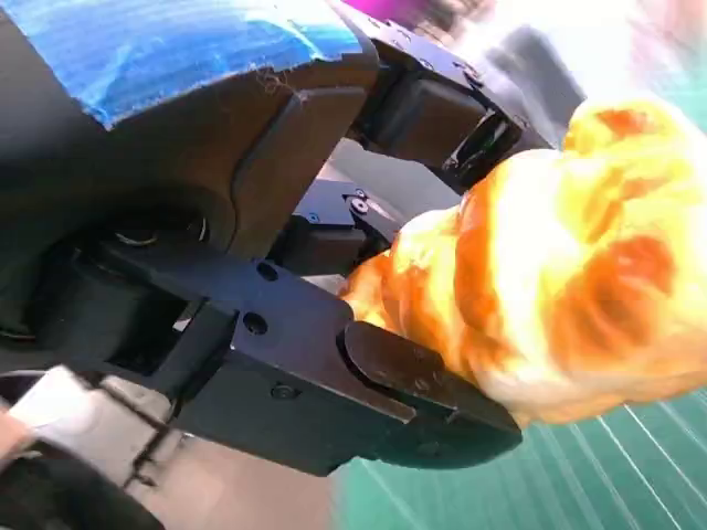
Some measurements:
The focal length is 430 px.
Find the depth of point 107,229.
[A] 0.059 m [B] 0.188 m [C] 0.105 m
A
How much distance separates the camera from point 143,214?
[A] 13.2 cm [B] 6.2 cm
B
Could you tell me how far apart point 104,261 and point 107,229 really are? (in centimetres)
0.5 cm
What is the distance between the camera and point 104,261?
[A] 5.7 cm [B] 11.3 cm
A
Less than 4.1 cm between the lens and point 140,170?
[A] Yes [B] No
B
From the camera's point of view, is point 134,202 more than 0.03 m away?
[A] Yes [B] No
A
